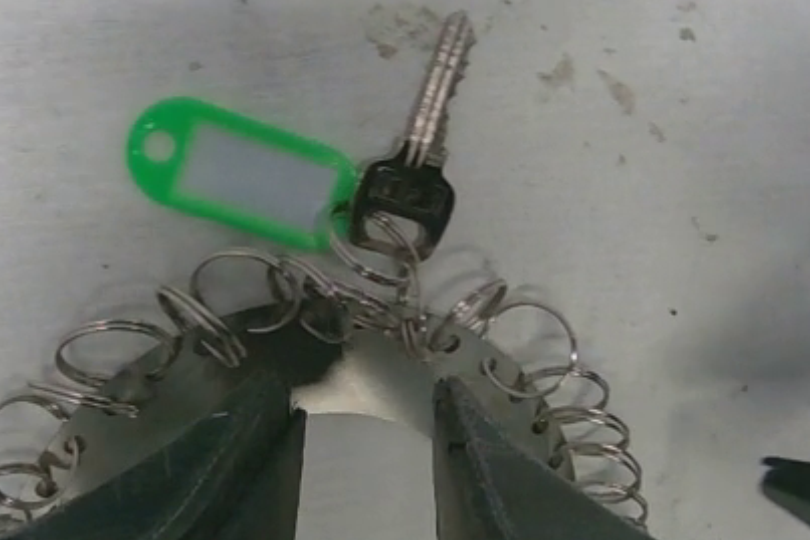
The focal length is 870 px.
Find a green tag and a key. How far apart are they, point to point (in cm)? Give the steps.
Green tag: at (220, 165), depth: about 17.6 cm
Key: at (402, 185), depth: about 18.5 cm
Offset in the image plane: about 3.7 cm
Depth offset = 18.5 - 17.6 = 0.9 cm
Distance = sqrt(offset in the image plane^2 + depth offset^2) = sqrt(3.7^2 + 0.9^2) = 3.8 cm
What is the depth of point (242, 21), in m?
0.17
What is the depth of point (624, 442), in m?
0.23
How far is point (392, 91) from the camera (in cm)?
18.2
